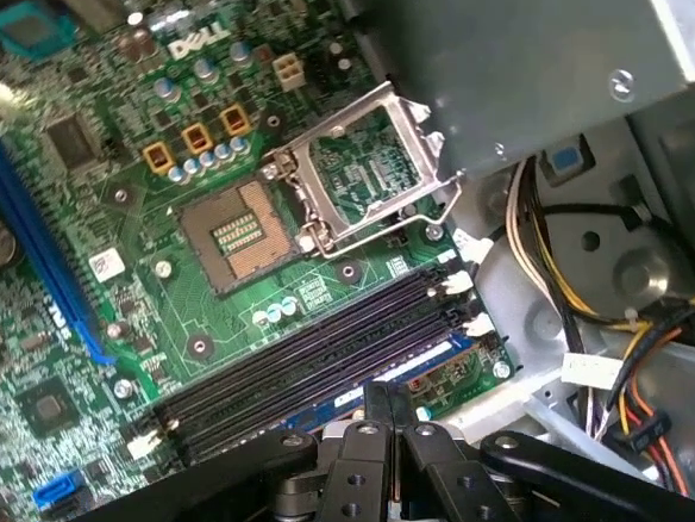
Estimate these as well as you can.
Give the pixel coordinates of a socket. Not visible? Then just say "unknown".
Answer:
(239, 228)
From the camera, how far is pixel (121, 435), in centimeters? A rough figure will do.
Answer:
Somewhere near 19 cm.
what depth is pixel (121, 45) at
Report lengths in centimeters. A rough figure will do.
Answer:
It's 21 cm away.
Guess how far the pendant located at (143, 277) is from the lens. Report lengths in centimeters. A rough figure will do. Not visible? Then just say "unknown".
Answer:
unknown
